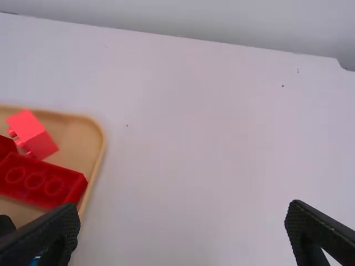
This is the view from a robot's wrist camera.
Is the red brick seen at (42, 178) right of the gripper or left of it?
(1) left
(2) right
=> (1) left
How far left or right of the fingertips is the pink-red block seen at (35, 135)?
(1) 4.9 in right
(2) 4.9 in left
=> (2) 4.9 in left
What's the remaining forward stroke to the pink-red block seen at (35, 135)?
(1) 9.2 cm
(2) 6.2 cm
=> (1) 9.2 cm
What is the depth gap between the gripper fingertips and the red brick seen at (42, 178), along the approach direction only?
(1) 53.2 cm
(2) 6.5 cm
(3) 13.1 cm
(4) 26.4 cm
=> (2) 6.5 cm
